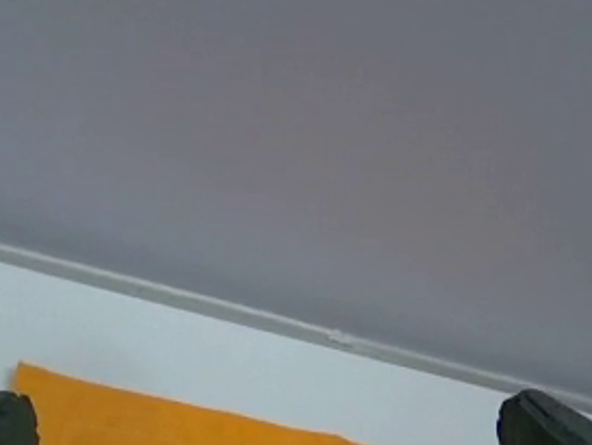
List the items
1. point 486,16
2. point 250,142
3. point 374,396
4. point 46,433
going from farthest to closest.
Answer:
point 374,396
point 250,142
point 486,16
point 46,433

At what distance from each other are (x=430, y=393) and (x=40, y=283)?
1.310 feet

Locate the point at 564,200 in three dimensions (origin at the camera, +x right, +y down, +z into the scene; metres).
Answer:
(0.255, -0.020, 0.808)

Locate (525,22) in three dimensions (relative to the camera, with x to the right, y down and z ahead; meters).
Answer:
(0.183, -0.158, 0.693)

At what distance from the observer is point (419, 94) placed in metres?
0.726

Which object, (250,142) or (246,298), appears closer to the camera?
(250,142)

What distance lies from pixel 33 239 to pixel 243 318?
212 mm

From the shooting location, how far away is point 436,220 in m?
0.810

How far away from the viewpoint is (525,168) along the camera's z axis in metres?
0.781

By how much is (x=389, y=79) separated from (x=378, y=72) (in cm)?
1.1

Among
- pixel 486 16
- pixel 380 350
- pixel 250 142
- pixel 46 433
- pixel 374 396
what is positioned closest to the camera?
pixel 46 433

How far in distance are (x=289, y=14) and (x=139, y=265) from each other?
285 millimetres

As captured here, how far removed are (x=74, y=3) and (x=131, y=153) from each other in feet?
0.444

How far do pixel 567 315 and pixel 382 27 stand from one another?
40.2cm

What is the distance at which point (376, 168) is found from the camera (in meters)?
0.769

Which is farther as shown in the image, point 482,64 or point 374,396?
point 374,396

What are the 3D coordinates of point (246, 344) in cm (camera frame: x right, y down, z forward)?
(-4.8, 11.6, 80.2)

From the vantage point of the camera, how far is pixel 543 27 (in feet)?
2.286

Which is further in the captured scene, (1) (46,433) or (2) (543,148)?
(2) (543,148)

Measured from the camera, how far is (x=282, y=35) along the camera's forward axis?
0.685 m

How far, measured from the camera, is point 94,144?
2.398 feet

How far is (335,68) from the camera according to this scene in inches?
27.78

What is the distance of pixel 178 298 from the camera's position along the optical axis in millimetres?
816
